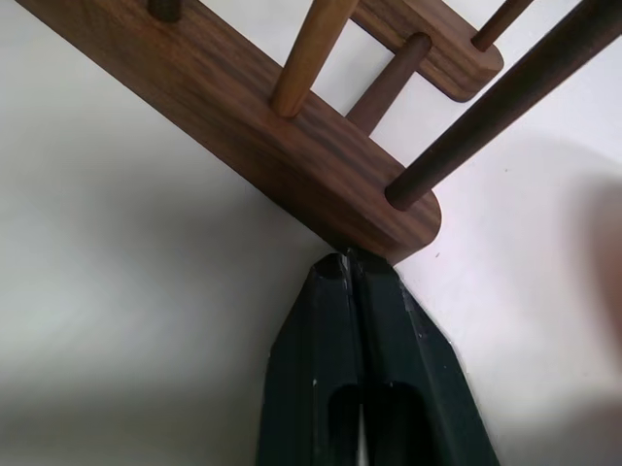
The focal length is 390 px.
From this vantage point, how far off is point [351, 214]? I need it in cm. No need to be exact. Format: JSON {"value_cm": 9}
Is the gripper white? No, it's black.
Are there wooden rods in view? Yes, several wooden rods are in view.
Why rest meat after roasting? Resting lets the juices settle, so less runs out when the meat is cut.
From the camera, how far is point [203, 125]? I need it in cm. No need to be exact. Format: JSON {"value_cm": 10}
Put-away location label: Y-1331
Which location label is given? The location label given is Y-1331.
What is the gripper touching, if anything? It seems to be at the edge of a brown wooden bar.
